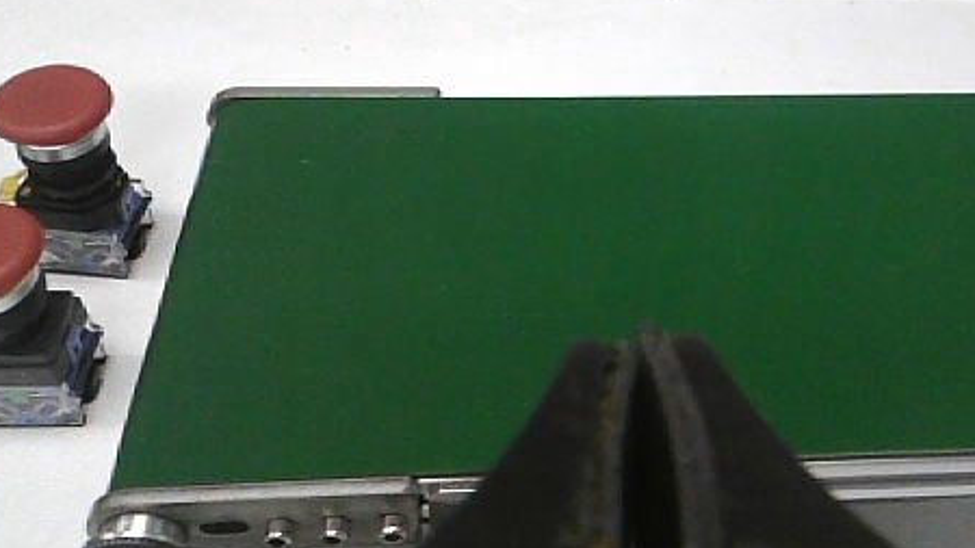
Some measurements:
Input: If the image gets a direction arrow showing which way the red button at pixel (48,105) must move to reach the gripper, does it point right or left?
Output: Right.
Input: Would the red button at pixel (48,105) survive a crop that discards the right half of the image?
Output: Yes.
